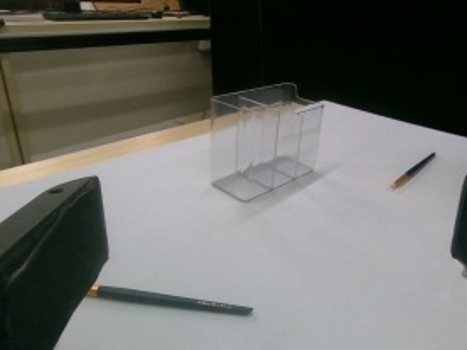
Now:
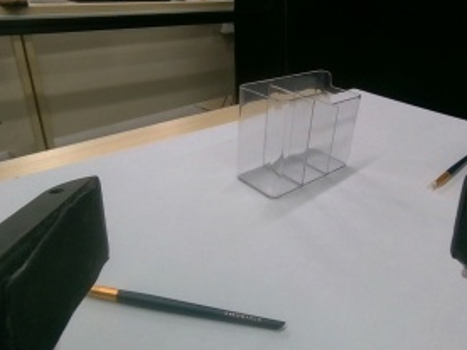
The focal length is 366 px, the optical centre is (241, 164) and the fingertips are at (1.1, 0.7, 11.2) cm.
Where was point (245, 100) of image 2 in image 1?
[217, 112]
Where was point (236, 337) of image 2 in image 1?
[208, 323]
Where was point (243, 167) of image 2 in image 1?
[217, 174]
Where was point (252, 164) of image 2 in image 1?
[225, 171]
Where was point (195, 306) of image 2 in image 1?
[169, 297]
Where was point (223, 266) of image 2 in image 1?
[197, 263]
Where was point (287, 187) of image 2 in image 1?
[258, 191]
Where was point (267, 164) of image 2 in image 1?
[238, 171]
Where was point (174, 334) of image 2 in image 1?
[150, 322]
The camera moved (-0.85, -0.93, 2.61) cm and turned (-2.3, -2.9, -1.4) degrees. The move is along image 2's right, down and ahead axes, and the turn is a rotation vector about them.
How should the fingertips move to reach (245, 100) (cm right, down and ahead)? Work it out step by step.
Match in image 1: (217, 112)
Lens distortion: small
Without the rotation = (217, 112) rotated by (2.3, 2.9, 1.4) degrees = (237, 97)
Disparity in x = 237 - 245 = -8 px, too small to triangulate
Depth by eye ≈ 34.6 cm
Right of the camera = (x - centre x) × depth / focal length = (245 - 241) × 34.6 / 366 = 0.4 cm
Down from the camera = (y - centre y) × depth / focal length = (100 - 164) × 34.6 / 366 = -6.1 cm
From the fingertips = (right, down, depth) - fingertips = (0.4, -6.1, 34.6) - (1.1, 0.7, 11.2) = (-0.7, -6.8, 23.4) cm
Between the fingers? no
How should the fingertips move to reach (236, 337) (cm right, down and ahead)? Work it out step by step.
Match in image 1: (208, 323)
Lens distortion: small
Without the rotation = (208, 323) rotated by (2.3, 2.9, 1.4) degrees = (223, 305)
Disparity in y = 305 - 337 = -32 px
Pixels from centre = 305 - 164 = 141 px
Depth = (focal length × move down - pixels from centre × move ahead) / disparity = (366 × (-0.93) - 141 × 2.61) / (-32) = (-340.38 - 368.01) / (-32) = -708.39 / (-32) = 22.1 cm
Right of the camera = (x - centre x) × depth / focal length = (236 - 241) × 22.1 / 366 = -0.3 cm
Down from the camera = (y - centre y) × depth / focal length = (337 - 164) × 22.1 / 366 = 10.4 cm
From the fingertips = (right, down, depth) - fingertips = (-0.3, 10.4, 22.1) - (1.1, 0.7, 11.2) = (-1.4, 9.7, 10.9) cm
Between the fingers? no
